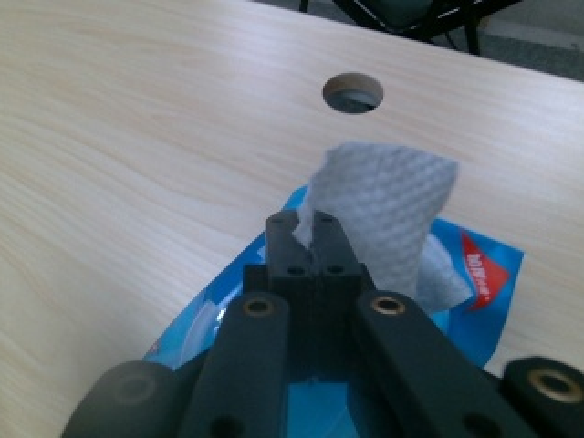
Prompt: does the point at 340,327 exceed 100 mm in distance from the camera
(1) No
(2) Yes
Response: (1) No

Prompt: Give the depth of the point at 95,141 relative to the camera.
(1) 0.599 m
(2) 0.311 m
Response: (2) 0.311 m

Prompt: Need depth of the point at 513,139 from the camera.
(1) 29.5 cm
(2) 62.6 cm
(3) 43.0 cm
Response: (1) 29.5 cm

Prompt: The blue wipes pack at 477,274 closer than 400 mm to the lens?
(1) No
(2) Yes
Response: (2) Yes

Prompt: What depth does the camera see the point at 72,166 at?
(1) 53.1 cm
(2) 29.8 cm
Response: (2) 29.8 cm

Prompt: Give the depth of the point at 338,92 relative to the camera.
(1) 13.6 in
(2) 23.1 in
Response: (1) 13.6 in

